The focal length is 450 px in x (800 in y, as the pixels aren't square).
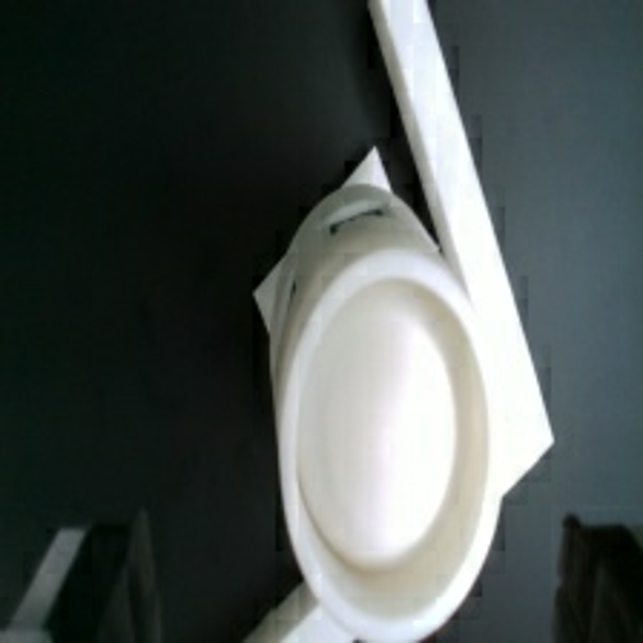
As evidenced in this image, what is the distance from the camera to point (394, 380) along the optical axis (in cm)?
13.0

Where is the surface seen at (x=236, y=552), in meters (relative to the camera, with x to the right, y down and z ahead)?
(-0.056, 0.083, 0.284)

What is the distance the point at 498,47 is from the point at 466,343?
0.182 m

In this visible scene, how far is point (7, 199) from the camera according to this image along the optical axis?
0.271 metres

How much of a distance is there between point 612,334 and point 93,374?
1.043 ft

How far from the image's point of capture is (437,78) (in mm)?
240

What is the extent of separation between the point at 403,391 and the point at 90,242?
0.721ft

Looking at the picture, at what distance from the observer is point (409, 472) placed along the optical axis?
0.438 ft

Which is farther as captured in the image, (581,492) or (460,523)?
(581,492)

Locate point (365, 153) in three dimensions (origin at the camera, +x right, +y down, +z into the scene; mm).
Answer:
(24, -55, 272)

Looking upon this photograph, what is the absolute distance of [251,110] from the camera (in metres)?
0.270

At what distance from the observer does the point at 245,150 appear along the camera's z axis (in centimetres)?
27.1

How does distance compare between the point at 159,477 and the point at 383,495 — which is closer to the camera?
the point at 383,495

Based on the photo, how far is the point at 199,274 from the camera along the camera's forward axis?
27.5 centimetres

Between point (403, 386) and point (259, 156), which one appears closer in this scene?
point (403, 386)

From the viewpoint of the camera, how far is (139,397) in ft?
0.914

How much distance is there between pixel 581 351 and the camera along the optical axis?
280 mm

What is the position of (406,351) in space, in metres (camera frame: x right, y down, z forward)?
(0.023, 0.006, 0.129)

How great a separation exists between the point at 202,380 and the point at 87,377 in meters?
0.070

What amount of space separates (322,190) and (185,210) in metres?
0.083

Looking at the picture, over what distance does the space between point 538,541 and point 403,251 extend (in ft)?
0.707
